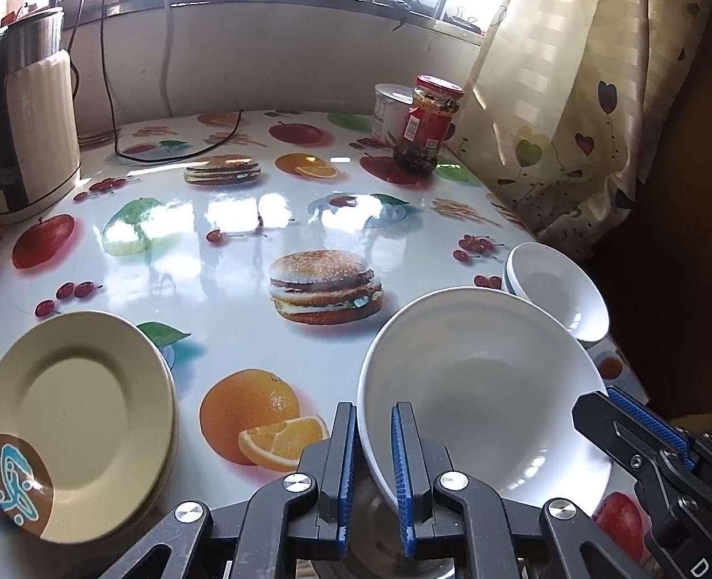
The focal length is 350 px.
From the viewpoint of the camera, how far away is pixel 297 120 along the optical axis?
536mm

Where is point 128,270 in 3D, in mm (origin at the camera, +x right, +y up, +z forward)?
(-195, 21, 257)

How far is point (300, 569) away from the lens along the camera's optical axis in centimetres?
14.5

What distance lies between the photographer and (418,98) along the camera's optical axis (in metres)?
0.408

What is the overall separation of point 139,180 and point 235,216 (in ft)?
0.495

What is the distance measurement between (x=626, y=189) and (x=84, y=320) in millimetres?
792

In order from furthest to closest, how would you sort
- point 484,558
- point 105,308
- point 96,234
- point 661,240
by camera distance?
point 661,240, point 96,234, point 105,308, point 484,558

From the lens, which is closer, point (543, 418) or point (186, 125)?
point (543, 418)

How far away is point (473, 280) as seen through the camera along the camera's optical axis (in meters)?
0.339

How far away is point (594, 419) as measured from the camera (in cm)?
11.2

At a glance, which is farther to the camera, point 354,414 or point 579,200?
point 579,200

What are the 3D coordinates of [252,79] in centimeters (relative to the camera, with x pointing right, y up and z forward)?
(-18.1, 36.8, 51.7)

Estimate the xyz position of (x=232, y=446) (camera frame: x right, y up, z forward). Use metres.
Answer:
(-0.075, -0.092, 0.187)

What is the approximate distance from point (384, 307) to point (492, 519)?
0.233 meters

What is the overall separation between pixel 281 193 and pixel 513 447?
0.333 metres

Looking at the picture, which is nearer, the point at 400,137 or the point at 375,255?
the point at 375,255

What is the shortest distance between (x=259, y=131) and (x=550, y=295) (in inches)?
17.62

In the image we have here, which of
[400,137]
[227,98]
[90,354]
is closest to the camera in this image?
[90,354]

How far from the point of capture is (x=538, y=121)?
506 mm

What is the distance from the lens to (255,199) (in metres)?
0.355

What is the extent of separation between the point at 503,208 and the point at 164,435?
19.08 inches

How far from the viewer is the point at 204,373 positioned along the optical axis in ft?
0.704

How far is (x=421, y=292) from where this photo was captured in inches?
12.22
